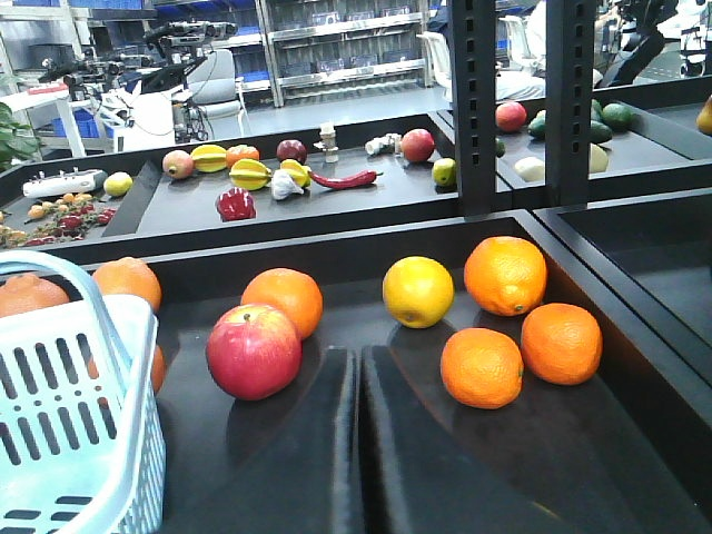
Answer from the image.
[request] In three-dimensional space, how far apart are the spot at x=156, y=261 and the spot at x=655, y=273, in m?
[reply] I get 0.67 m.
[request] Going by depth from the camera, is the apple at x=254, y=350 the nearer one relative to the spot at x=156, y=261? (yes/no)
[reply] Yes.
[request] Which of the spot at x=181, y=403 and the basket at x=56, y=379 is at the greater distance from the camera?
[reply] The spot at x=181, y=403, I'd say.
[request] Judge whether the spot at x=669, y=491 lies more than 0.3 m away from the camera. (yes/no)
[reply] Yes.
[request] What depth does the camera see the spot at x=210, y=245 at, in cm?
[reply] Looks like 89 cm.
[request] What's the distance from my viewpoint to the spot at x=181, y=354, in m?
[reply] Around 0.68 m.
